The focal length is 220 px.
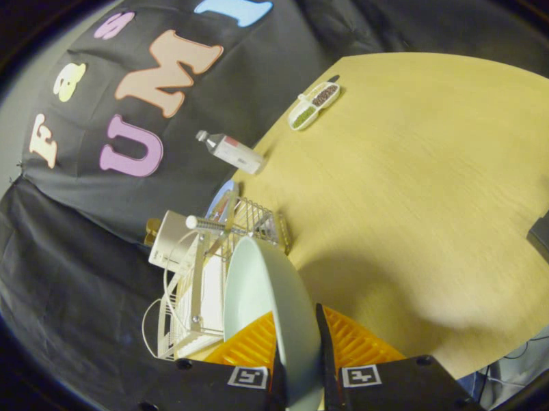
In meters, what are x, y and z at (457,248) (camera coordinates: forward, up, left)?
(0.122, -0.034, -0.135)

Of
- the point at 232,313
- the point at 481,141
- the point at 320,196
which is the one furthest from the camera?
the point at 320,196

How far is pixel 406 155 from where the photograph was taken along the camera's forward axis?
0.206 meters

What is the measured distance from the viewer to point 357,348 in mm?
76

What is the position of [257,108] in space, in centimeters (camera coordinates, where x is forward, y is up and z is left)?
(75.3, 41.1, 7.5)

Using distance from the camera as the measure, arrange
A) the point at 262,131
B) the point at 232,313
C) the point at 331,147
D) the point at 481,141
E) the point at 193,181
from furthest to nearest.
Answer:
1. the point at 193,181
2. the point at 262,131
3. the point at 331,147
4. the point at 232,313
5. the point at 481,141

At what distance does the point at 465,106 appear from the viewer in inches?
6.23

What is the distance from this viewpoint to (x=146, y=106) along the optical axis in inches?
26.56

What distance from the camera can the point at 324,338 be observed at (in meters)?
0.089

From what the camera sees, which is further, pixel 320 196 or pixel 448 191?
pixel 320 196

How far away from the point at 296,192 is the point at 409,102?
0.760 feet

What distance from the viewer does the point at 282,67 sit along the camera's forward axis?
62.6 cm

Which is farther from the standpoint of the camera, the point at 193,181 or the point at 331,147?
the point at 193,181

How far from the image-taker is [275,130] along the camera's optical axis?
0.607 metres

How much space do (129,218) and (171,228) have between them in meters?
0.549

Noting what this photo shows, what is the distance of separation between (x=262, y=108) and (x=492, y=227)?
806 mm

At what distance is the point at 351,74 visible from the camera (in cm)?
41.7

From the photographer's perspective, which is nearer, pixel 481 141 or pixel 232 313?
pixel 481 141

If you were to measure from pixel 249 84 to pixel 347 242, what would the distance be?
72.8 centimetres

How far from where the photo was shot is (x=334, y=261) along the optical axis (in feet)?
0.720

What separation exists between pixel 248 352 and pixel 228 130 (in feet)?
2.792

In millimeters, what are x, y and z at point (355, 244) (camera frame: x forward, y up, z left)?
(208, -44, -80)

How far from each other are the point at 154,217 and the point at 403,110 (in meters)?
1.110
